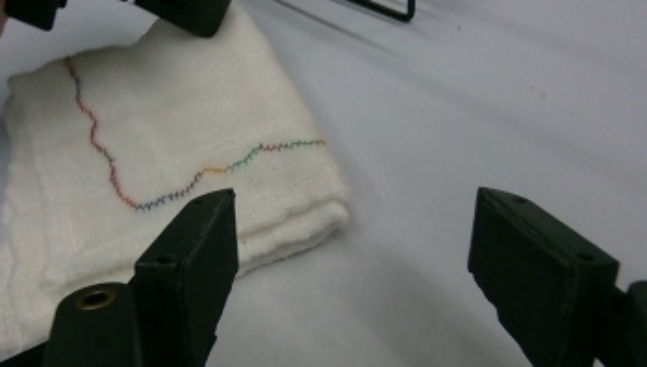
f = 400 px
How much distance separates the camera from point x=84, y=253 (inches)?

6.4 in.

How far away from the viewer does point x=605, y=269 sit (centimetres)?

6.5 cm.

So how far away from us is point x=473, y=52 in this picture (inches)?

8.1 in.

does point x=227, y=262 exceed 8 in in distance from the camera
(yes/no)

No.

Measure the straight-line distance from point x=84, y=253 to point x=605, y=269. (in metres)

0.175 m.

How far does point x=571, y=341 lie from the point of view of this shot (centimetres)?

6.8 cm.

